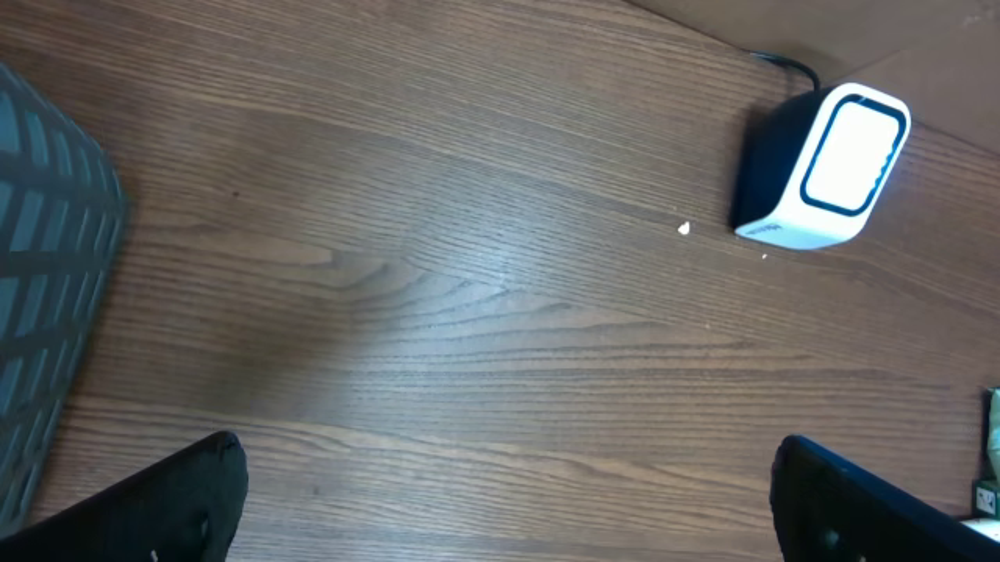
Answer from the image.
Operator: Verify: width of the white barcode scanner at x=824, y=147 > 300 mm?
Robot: no
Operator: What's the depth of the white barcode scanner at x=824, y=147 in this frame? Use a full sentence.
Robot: The estimated depth of the white barcode scanner at x=824, y=147 from the camera is 382 mm.
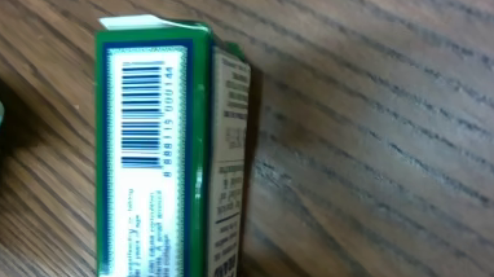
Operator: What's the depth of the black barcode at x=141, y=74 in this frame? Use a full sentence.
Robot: The estimated depth of the black barcode at x=141, y=74 from the camera is 91 mm.
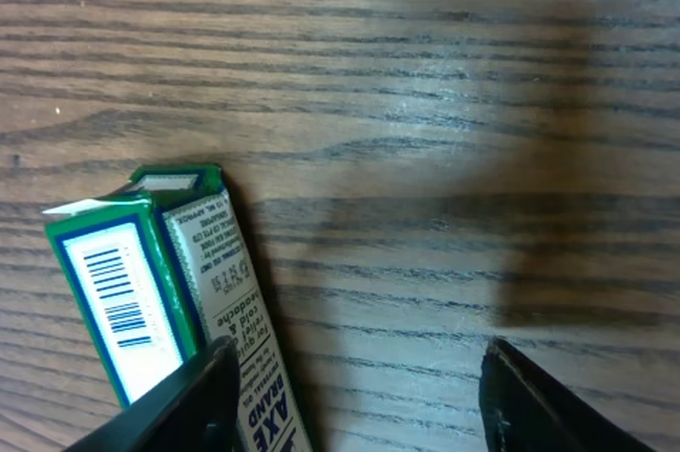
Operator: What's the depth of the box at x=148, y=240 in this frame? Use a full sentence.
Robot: The estimated depth of the box at x=148, y=240 from the camera is 93 mm.
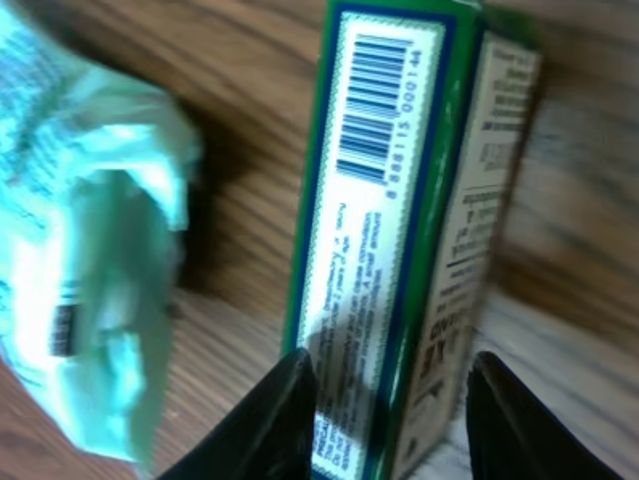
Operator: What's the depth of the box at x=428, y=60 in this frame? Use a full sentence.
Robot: The estimated depth of the box at x=428, y=60 from the camera is 80 mm.
